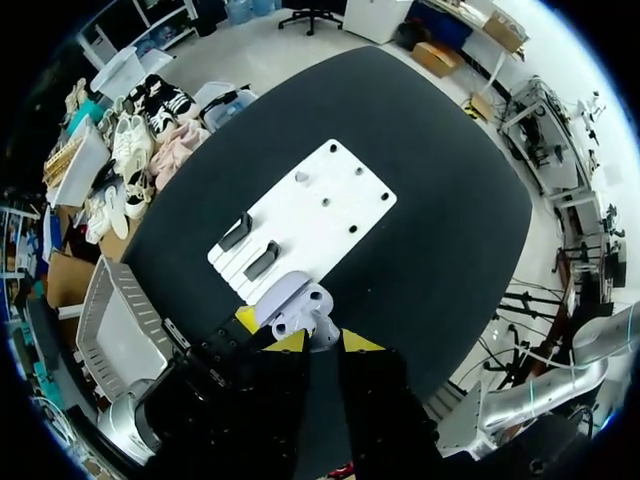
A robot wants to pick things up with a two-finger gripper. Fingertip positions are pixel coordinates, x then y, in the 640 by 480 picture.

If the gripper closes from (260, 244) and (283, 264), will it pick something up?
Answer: Yes

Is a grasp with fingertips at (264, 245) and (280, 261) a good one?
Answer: Yes

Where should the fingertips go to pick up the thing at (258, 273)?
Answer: [[255, 252], [274, 271]]

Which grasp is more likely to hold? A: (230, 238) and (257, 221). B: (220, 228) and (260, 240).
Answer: B

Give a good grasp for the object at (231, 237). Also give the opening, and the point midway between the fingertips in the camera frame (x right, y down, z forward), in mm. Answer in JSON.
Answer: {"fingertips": [[231, 225], [248, 244]], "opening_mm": 43, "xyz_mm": [-131, -25, 310]}

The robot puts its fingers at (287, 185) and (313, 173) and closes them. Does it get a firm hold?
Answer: Yes

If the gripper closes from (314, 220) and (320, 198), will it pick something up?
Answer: No

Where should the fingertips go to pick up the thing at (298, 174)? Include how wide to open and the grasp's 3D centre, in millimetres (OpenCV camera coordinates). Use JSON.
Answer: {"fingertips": [[294, 193], [306, 171]], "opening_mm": 42, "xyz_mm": [-38, -110, 321]}

